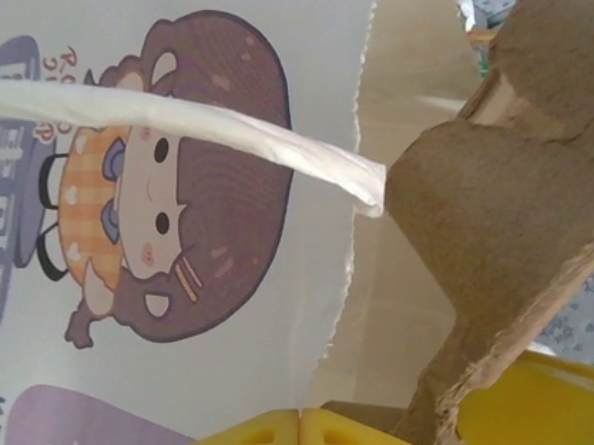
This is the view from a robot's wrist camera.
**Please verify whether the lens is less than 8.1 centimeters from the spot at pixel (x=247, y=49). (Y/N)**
N

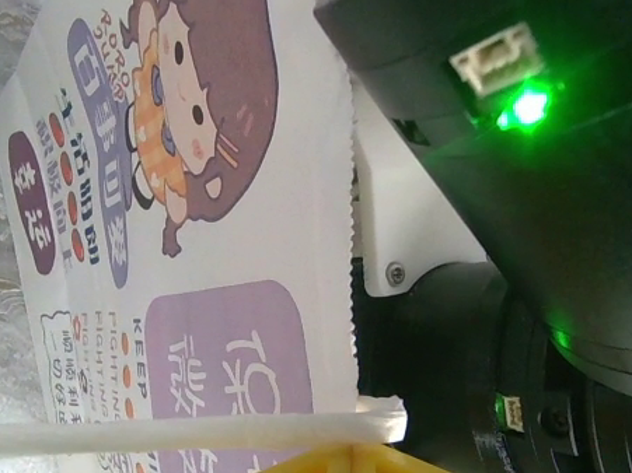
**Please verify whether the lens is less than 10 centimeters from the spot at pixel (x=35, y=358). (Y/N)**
N

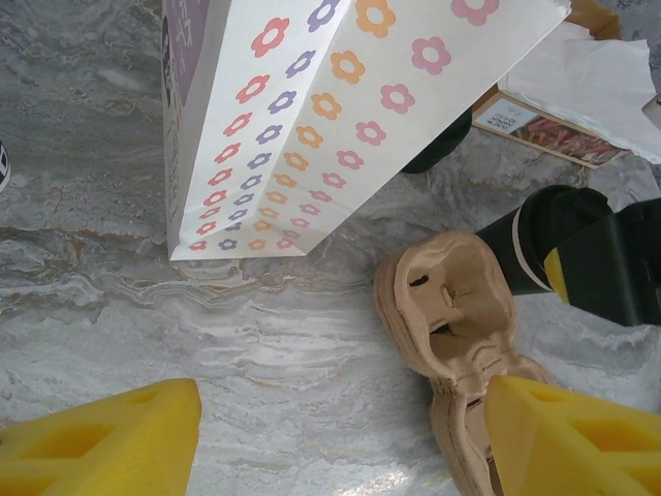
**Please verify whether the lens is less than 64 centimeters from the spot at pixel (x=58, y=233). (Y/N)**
Y

